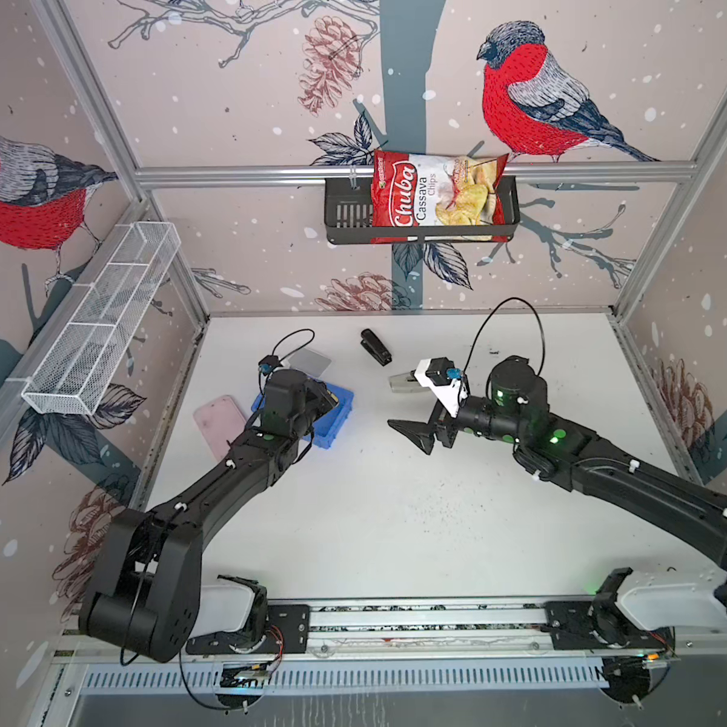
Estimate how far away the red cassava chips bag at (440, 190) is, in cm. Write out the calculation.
Actual span ≈ 13.4 cm
Edges: (439, 225), (440, 154)
Span in the image = sqrt((440 - 439)^2 + (225 - 154)^2) = 71 px
Focal length ≈ 440 px
Distance from the camera = focal length * actual span / span in the image = 440 * 13.4 / 71 = 83.0 cm
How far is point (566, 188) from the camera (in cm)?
100.2
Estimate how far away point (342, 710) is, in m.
0.679
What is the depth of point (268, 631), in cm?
74.0
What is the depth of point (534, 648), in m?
0.728
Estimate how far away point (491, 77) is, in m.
0.840
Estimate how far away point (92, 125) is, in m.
0.840
